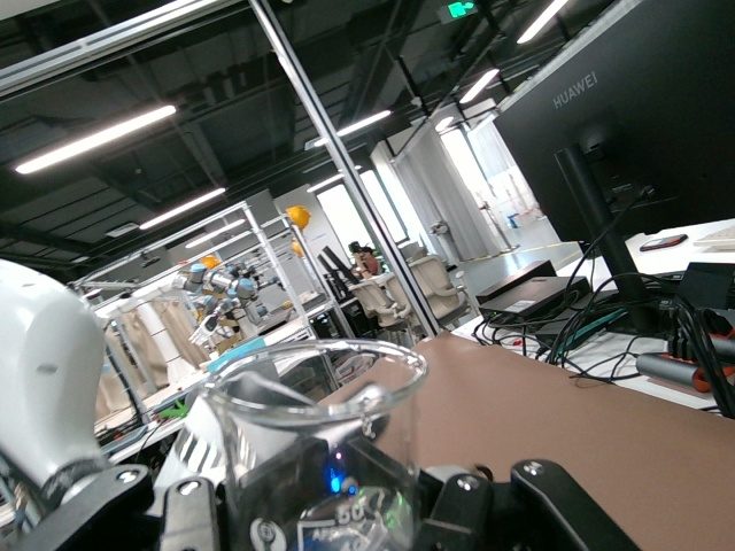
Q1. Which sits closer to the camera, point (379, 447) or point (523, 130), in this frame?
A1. point (379, 447)

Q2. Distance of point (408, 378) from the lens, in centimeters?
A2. 12.1 centimetres

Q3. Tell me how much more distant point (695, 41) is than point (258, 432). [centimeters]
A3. 44.4 centimetres

